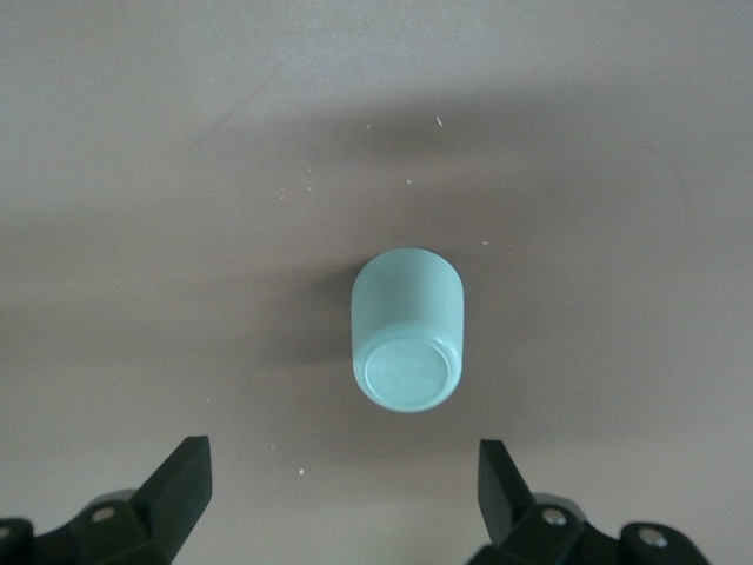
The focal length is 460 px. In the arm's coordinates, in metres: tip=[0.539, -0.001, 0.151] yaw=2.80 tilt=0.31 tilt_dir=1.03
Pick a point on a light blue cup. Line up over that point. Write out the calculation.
Light blue cup: at (406, 312)
Spot straight below the gripper: (364, 345)
Offset right in the image ≈ 0.021 m
Offset up in the image ≈ 0.011 m
Image right, in the arm's axes = (cos(yaw), sin(yaw)) = (cos(2.80), sin(2.80)) = (-0.942, 0.335)
Image up, in the arm's axes = (-sin(yaw), cos(yaw)) = (-0.335, -0.942)
Move = offset right · image right + offset up · image up = 0.021 · (-0.942, 0.335) + 0.011 · (-0.335, -0.942) = (-0.023, -0.003) m
Target = tip + move = (0.539, -0.001) + (-0.023, -0.003) = (0.516, -0.004) m
Length of the move = √((-0.023)² + (-0.003)²) = 0.023 m
Lined up already (within 0.02 m)? 0.023 ≥ 0.02, so no
